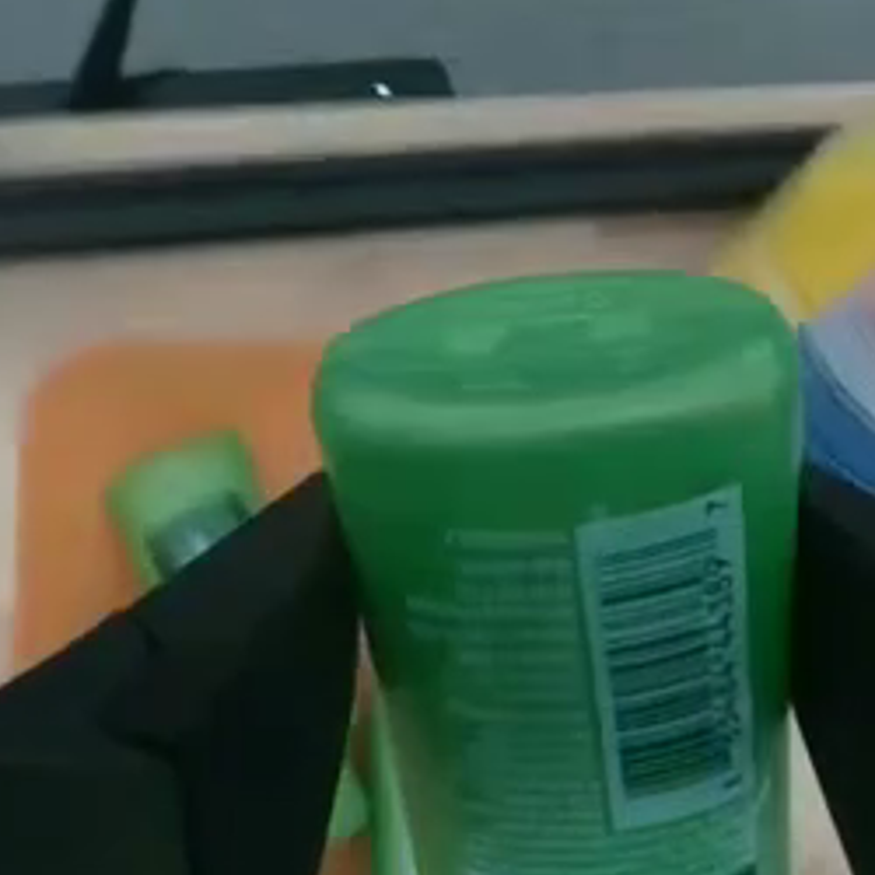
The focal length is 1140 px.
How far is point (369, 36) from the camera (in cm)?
141.9
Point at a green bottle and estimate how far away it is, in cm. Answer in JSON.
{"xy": [558, 432], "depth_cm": 7.7}
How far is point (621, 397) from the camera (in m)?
0.08
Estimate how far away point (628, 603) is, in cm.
8.1
